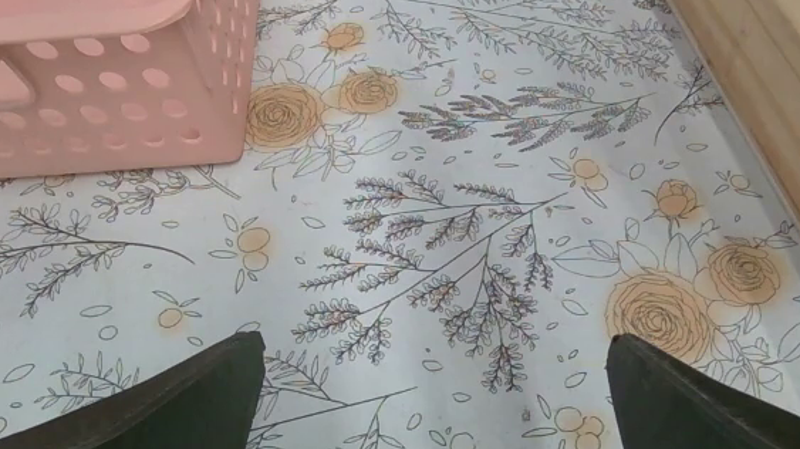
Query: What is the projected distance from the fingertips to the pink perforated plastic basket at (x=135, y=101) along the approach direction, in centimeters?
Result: 10.2 centimeters.
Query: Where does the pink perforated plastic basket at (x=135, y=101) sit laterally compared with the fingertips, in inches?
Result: From here, 4.3 inches to the left.
